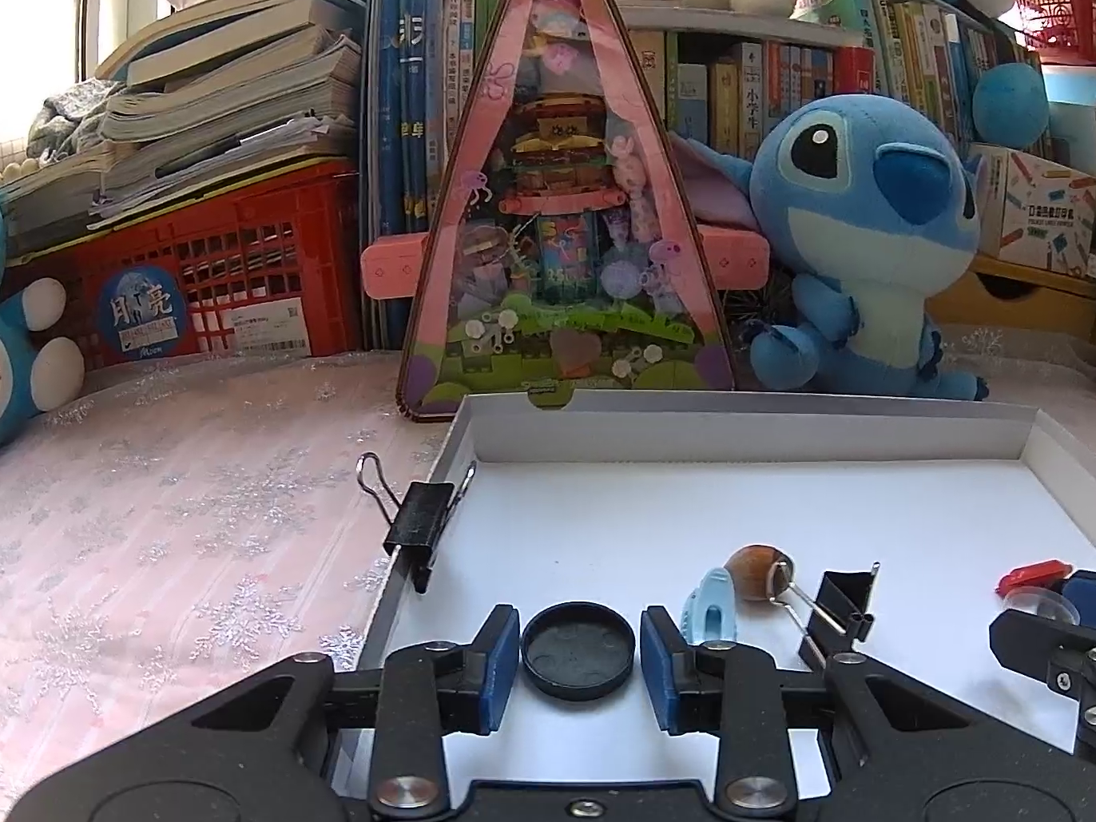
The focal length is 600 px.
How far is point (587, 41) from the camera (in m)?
0.220
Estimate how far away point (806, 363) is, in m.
0.291
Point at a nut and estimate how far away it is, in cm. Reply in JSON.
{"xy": [756, 569], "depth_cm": 18.4}
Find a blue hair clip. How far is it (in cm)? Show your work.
Location: (714, 608)
Endpoints: (683, 607), (734, 604)
Apparent span = sqrt((734 - 683)^2 + (607 - 604)^2) = 51 px
Physical span ≈ 1.6 cm
Depth = focal length * physical span / apparent span = 600 * 1.6 / 51 = 18.8 cm
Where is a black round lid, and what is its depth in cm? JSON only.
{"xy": [577, 650], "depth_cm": 17.0}
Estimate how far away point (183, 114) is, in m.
0.275
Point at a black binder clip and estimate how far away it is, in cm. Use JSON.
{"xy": [836, 612], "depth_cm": 15.0}
